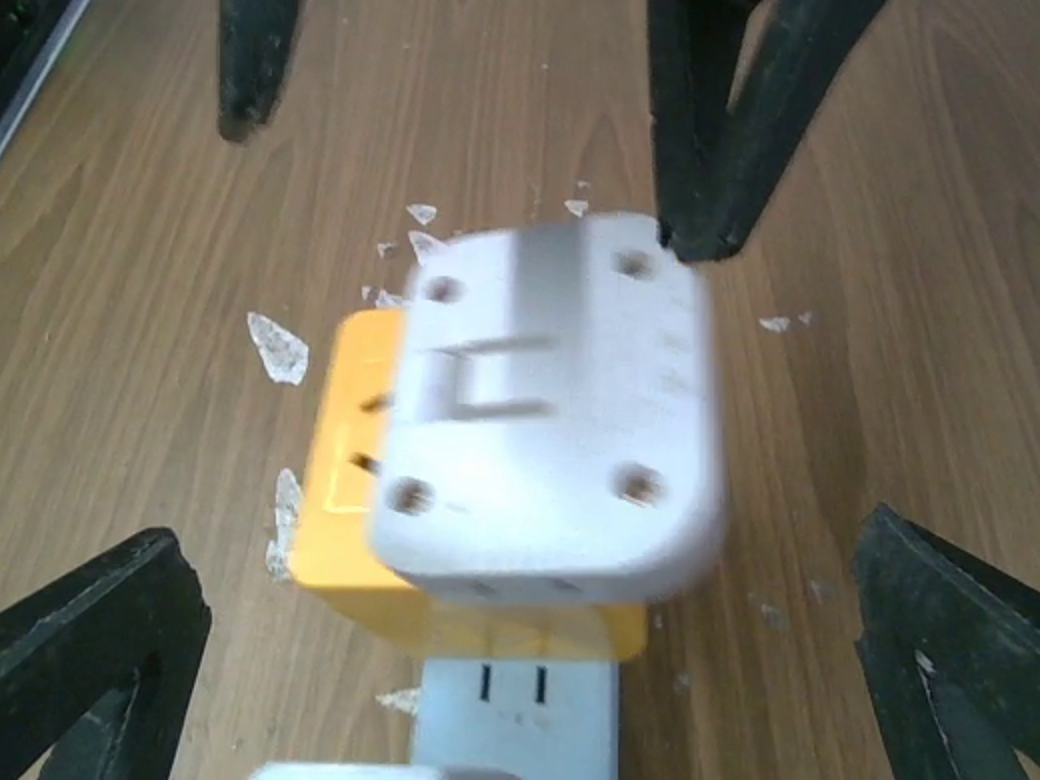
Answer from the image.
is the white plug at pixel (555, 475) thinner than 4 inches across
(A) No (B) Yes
B
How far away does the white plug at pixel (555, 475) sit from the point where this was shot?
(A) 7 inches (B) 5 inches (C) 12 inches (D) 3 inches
B
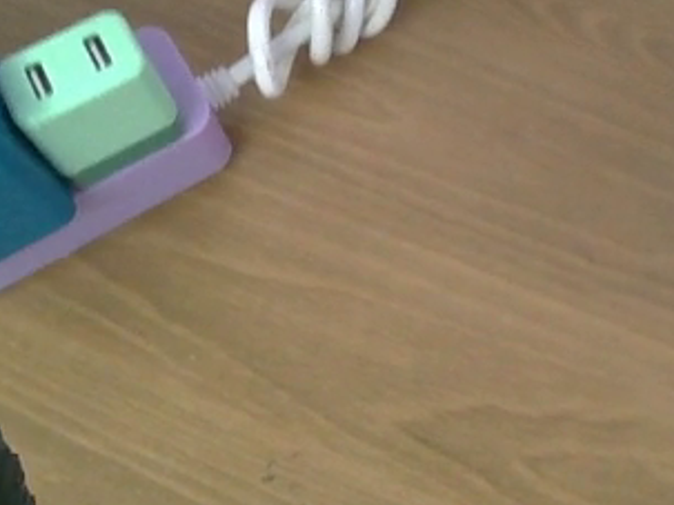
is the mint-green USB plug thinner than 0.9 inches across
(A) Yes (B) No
B
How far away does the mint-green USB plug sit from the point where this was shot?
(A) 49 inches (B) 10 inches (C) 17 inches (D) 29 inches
B
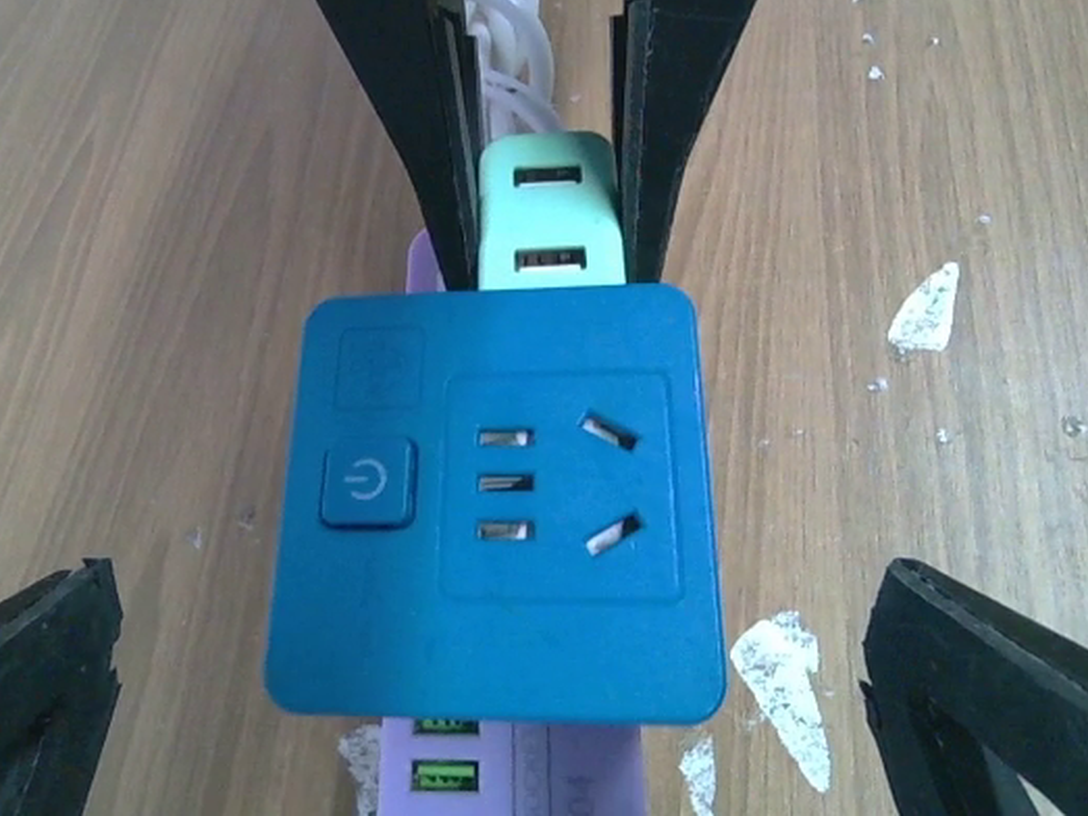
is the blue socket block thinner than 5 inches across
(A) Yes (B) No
A
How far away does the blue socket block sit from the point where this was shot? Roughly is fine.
4 inches
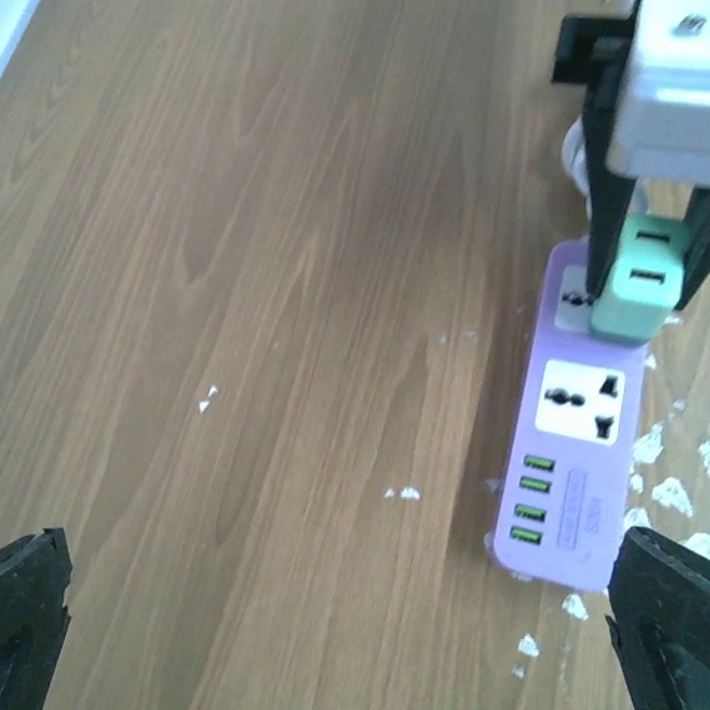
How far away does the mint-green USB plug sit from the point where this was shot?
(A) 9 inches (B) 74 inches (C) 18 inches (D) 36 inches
A
